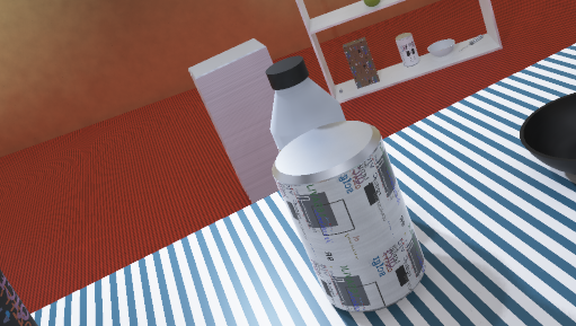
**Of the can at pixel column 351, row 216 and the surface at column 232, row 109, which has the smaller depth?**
can at pixel column 351, row 216

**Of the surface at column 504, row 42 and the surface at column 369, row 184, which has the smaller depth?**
surface at column 369, row 184

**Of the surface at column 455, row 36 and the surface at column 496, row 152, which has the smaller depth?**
surface at column 496, row 152

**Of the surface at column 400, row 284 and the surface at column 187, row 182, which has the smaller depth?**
surface at column 400, row 284

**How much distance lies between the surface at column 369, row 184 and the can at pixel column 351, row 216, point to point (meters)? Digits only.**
0.02

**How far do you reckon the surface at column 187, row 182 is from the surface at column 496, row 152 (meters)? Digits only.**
1.96

